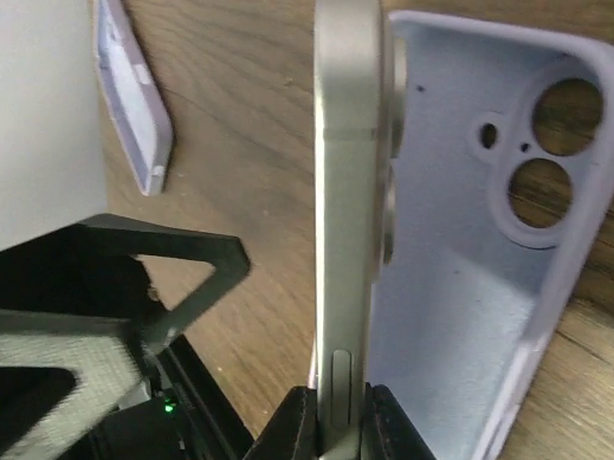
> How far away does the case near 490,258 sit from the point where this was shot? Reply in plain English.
That's 12.0 cm.
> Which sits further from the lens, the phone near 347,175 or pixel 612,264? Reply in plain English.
That would be pixel 612,264.
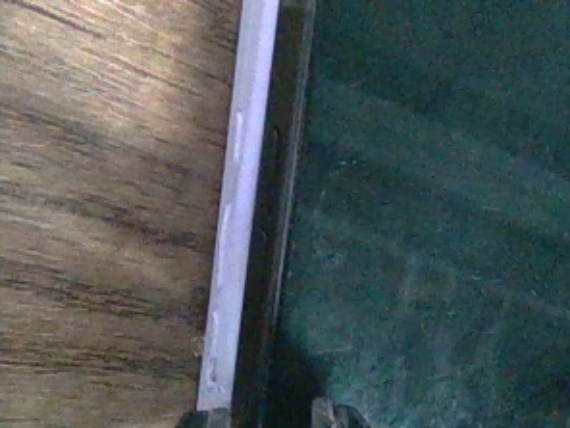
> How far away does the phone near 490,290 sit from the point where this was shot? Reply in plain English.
That's 11.1 cm.
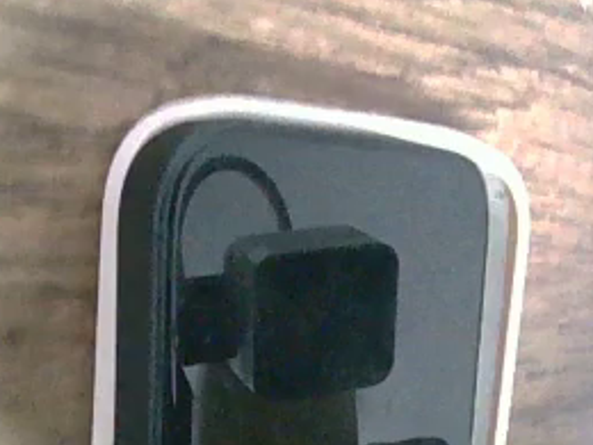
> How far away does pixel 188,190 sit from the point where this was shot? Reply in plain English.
That's 11.5 cm.
